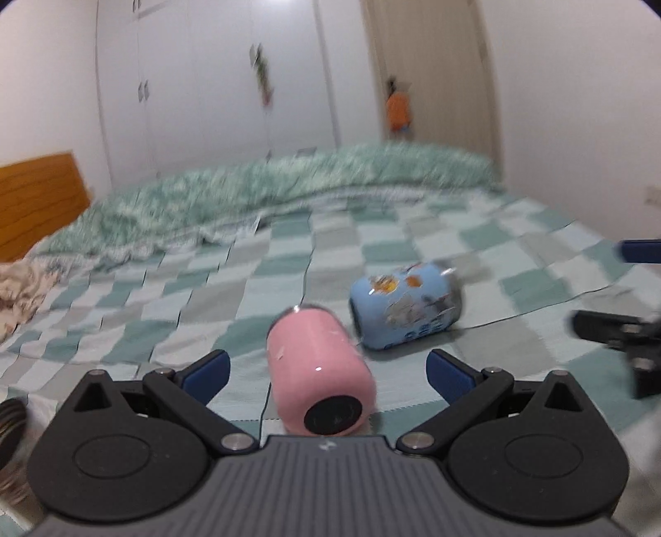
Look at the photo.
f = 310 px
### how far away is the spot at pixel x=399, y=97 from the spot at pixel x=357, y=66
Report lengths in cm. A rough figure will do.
Estimated: 35cm.

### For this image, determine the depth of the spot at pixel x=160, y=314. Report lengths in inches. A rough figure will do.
That's 19in.

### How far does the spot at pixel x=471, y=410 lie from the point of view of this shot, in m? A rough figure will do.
Looks like 0.07m.

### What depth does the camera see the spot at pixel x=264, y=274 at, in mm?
The camera is 552mm from the spot at pixel x=264, y=274.

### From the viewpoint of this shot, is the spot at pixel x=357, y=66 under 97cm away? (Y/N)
N.

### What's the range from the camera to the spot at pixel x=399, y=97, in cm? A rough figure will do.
It's roughly 177cm from the lens.

